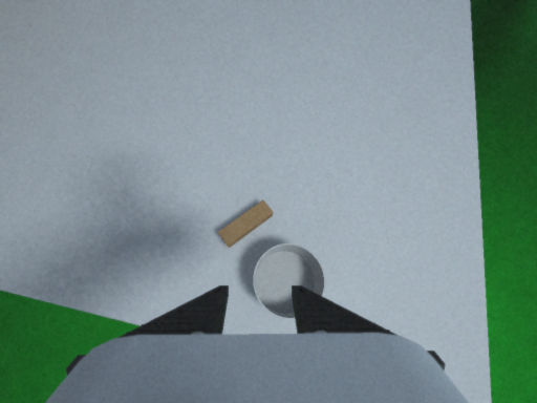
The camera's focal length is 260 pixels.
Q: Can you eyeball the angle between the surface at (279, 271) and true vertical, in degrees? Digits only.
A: 90
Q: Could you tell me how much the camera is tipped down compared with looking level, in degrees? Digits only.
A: 70
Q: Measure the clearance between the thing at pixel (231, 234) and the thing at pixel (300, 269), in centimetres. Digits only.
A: 4
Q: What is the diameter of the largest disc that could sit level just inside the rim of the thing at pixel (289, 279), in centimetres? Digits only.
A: 8
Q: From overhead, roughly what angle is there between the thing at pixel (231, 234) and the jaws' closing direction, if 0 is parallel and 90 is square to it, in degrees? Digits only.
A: 38
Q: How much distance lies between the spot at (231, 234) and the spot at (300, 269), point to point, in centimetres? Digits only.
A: 11
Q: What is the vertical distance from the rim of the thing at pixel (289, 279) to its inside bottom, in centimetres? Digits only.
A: 5
